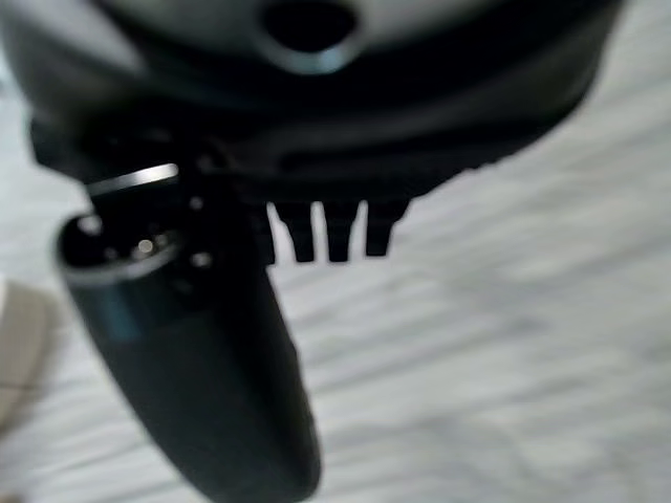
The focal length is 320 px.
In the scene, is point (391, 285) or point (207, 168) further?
point (391, 285)

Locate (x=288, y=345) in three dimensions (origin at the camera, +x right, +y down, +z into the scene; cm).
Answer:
(-1.1, 2.0, 7.5)

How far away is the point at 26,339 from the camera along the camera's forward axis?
1.05 m

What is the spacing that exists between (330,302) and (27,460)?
3.848 feet

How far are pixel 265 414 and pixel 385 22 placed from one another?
0.08m

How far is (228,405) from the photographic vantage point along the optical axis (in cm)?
6.3

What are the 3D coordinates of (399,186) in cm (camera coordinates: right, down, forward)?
(1.6, -1.9, 7.8)

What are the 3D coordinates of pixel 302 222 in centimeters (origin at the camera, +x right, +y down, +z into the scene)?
(-1.4, -1.7, 13.6)

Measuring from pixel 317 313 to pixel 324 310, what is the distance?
20mm

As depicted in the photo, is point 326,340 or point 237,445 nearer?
point 237,445

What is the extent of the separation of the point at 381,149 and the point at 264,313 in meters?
0.04

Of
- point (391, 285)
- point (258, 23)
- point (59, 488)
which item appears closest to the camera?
point (258, 23)

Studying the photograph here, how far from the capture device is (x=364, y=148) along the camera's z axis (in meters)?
0.06

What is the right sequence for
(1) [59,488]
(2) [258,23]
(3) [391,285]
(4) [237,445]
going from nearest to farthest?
(2) [258,23] < (4) [237,445] < (3) [391,285] < (1) [59,488]

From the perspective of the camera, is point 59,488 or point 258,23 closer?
point 258,23

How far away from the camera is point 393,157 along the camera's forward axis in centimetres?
6.6

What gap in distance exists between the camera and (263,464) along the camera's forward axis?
0.07 meters

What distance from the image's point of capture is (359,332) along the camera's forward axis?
2.324 ft

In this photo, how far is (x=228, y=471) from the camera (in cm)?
7.1

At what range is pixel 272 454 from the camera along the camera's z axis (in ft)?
0.24

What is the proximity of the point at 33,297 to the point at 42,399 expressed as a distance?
1.212 feet

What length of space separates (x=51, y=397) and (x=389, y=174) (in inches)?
57.56

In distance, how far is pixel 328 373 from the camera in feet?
2.30
